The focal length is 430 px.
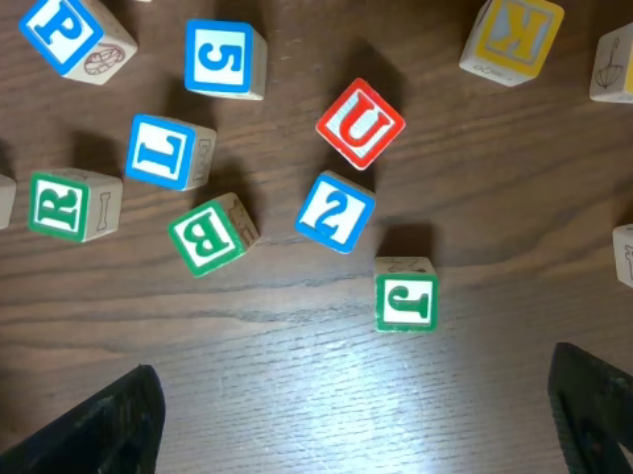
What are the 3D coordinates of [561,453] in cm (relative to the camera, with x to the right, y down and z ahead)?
(14.7, 13.1, 24.7)

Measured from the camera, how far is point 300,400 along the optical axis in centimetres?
25.8

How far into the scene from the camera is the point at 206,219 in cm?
20.8

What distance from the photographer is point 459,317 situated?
0.24 metres

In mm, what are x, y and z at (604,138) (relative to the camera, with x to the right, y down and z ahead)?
(147, -50, 208)

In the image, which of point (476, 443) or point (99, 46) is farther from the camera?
point (476, 443)

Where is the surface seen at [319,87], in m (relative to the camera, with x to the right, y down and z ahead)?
(0.002, -0.077, 0.219)

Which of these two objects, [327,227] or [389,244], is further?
[389,244]

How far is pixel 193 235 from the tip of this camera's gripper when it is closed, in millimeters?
137

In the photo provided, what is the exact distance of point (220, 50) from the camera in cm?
19.1

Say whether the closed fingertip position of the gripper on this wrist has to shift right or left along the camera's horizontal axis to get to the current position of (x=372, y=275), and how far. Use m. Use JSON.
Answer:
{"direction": "right", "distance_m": 0.026}

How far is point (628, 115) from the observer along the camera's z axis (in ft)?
0.67

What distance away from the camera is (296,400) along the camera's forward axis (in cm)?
25.9

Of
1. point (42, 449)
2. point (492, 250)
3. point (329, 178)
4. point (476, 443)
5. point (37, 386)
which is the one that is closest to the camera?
point (42, 449)

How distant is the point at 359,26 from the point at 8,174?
208mm

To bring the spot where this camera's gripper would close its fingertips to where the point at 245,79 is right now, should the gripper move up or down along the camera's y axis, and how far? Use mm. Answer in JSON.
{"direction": "up", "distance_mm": 105}

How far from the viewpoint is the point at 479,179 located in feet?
0.72

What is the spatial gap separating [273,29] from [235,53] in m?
0.04

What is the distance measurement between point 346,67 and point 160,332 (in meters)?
0.18

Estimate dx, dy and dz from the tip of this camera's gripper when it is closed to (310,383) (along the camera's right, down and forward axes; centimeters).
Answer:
(-0.9, 5.3, 16.1)

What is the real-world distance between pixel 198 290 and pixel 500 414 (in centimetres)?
19.1

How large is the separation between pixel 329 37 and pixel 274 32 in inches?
1.08

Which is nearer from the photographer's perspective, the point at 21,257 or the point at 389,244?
the point at 389,244

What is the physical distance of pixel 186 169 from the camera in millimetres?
204

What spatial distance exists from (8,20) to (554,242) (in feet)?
1.02

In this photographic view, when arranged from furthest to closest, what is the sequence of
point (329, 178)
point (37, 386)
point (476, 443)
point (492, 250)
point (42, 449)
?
1. point (37, 386)
2. point (476, 443)
3. point (492, 250)
4. point (329, 178)
5. point (42, 449)

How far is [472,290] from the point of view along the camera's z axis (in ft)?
0.76
